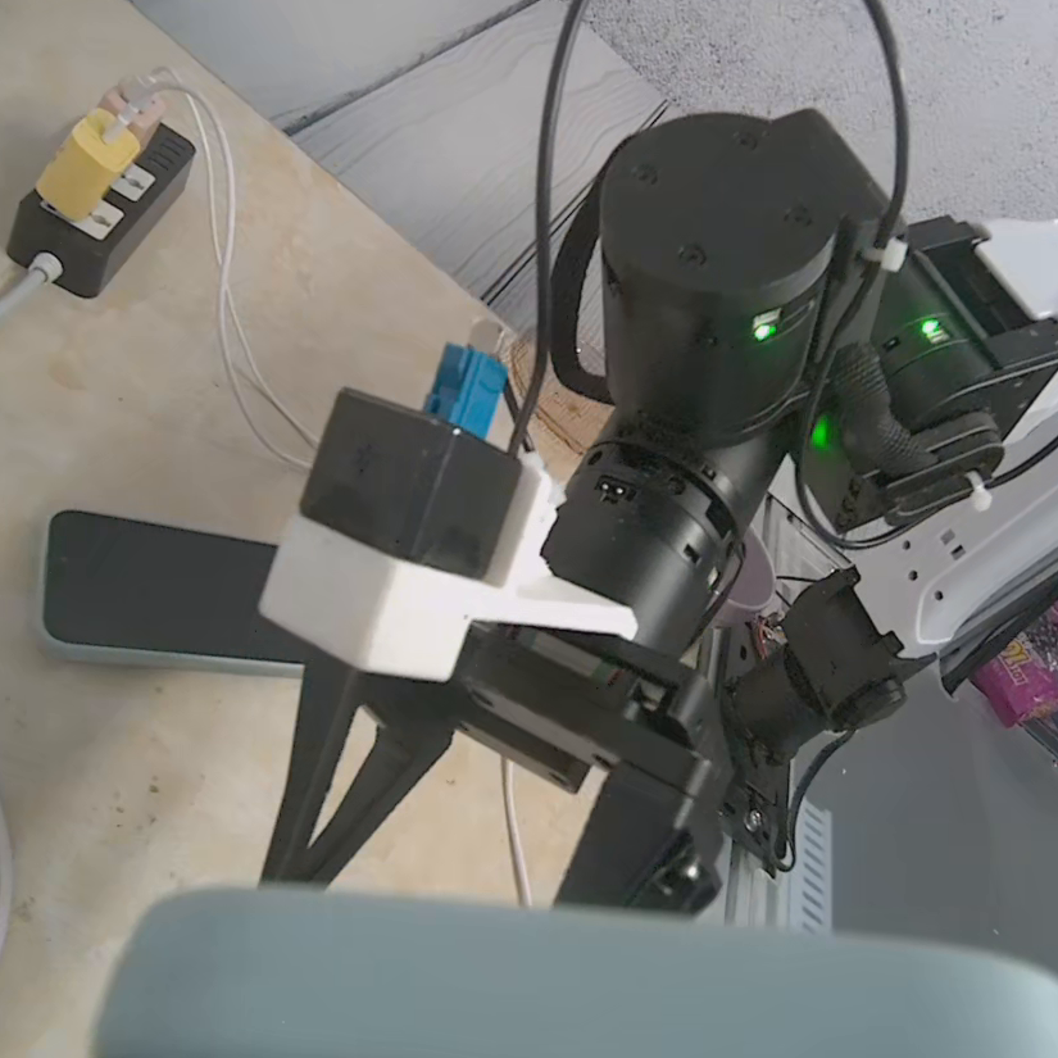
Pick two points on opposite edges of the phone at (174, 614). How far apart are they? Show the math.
Real span ≈ 6.7 cm
Endpoints: (170, 665), (183, 529)
Apparent span = √((183 − 170)² + (665 − 529)²) = 137 px
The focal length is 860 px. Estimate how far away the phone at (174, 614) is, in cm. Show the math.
Distance from the camera = focal length × real span / apparent span = 860 × 6.7 / 137 = 42.1 cm
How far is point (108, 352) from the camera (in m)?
0.471
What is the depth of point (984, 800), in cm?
77.0
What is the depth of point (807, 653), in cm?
55.9
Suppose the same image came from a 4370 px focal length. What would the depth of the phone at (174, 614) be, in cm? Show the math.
Distance from the camera = focal length × real span / apparent span = 4370 × 6.7 / 137 = 213.7 cm
